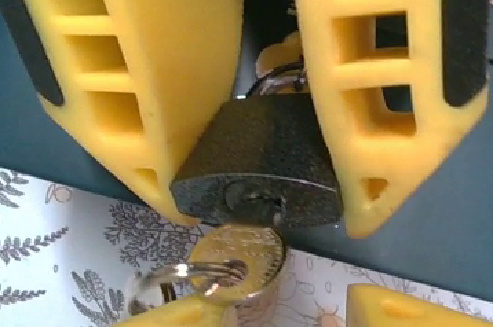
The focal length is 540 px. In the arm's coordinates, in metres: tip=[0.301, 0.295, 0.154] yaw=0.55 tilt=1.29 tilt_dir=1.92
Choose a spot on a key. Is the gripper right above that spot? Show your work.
Key: at (238, 257)
Spot straight below the gripper: below the image
Gap right in the image ≈ -0.015 m
Gap up in the image ≈ 0.002 m
Image right, in the arm's axes = (cos(yaw), sin(yaw)) = (cos(0.55), sin(0.55)) = (0.853, 0.523)
Image up, in the arm's axes = (-sin(yaw), cos(yaw)) = (-0.523, 0.853)
Move = gap right × image right + gap up × image up = -0.015 × (0.853, 0.523) + 0.002 × (-0.523, 0.853) = (-0.014, -0.006) m
New position = tip + move = (0.301, 0.295) + (-0.014, -0.006) = (0.287, 0.289) m
Length of the move = √((-0.014)² + (-0.006)²) = 0.015 m
Lined up (within 0.02 m)? 0.015 < 0.02, so yes
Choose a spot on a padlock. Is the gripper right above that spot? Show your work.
Padlock: at (258, 160)
Spot straight below the gripper: below the image
Gap right in the image ≈ -0.015 m
Gap up in the image ≈ 0.020 m
Image right, in the arm's axes = (cos(yaw), sin(yaw)) = (cos(0.55), sin(0.55)) = (0.853, 0.523)
Image up, in the arm's axes = (-sin(yaw), cos(yaw)) = (-0.523, 0.853)
Move = gap right × image right + gap up × image up = -0.015 × (0.853, 0.523) + 0.020 × (-0.523, 0.853) = (-0.023, 0.009) m
New position = tip + move = (0.301, 0.295) + (-0.023, 0.009) = (0.278, 0.304) m
Length of the move = √((-0.023)² + 0.009²) = 0.025 m
Lined up (within 0.02 m)? 0.025 ≥ 0.02, so no
